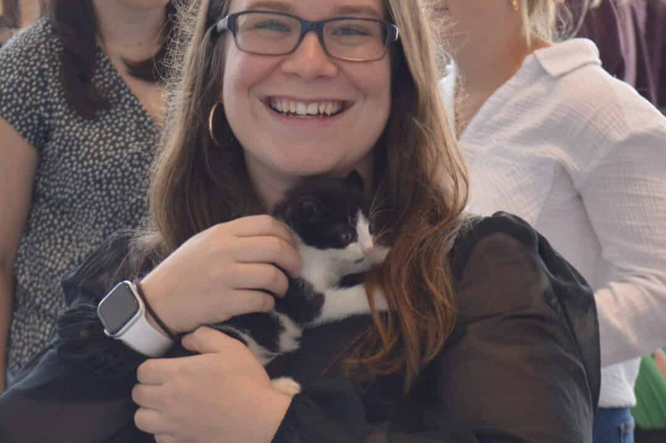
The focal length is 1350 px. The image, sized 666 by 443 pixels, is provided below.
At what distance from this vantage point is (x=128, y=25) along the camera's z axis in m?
2.25

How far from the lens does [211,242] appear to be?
1.26 metres

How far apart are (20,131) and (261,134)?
85cm

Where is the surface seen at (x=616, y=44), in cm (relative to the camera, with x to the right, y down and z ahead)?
(65, -40, 313)

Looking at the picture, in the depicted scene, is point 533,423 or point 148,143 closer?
point 533,423

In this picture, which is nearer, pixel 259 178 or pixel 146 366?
pixel 146 366

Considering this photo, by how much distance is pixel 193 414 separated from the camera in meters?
1.20

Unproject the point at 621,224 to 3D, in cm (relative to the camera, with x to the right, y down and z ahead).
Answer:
(41, 0, 196)

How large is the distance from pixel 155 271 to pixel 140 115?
2.93 feet

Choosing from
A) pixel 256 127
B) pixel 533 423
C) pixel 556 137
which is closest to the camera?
pixel 533 423

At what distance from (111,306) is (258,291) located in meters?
0.14

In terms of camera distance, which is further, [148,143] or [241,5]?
[148,143]

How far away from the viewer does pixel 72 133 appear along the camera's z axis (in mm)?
2113

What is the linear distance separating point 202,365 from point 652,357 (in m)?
1.84

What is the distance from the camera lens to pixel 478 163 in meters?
2.03

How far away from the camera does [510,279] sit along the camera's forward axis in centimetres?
126

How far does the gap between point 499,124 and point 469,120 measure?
8 centimetres

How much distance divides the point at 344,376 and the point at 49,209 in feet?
3.44

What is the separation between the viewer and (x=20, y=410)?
4.19 ft

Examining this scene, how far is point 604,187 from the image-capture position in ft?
6.45

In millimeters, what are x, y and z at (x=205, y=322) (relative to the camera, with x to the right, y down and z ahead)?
(-119, 95, 1261)

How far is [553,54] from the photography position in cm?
206

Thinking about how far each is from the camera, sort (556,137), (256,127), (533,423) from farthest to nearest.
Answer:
(556,137), (256,127), (533,423)
